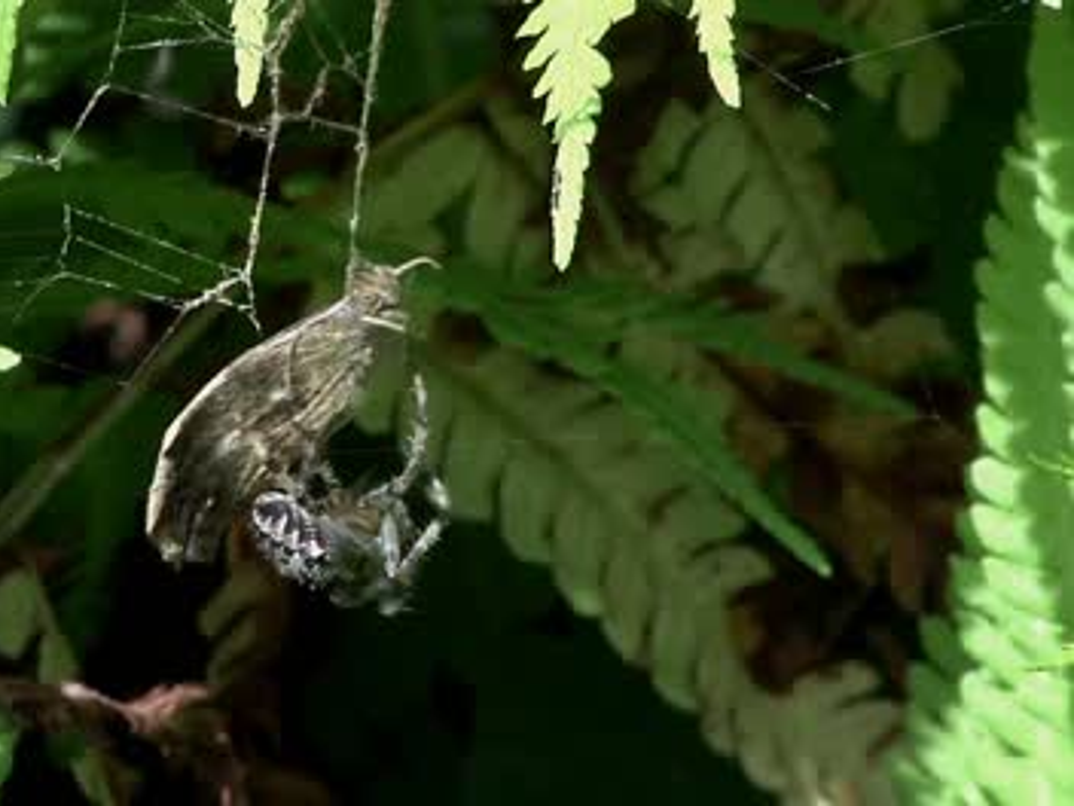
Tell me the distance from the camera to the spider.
32.2 cm
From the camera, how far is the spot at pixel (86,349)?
35.7 cm
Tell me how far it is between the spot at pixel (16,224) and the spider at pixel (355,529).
4.3 cm
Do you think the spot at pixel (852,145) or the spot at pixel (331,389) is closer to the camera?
the spot at pixel (331,389)
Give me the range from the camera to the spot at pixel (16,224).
32.4 cm
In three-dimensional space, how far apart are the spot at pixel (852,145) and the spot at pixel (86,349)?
8.3 cm
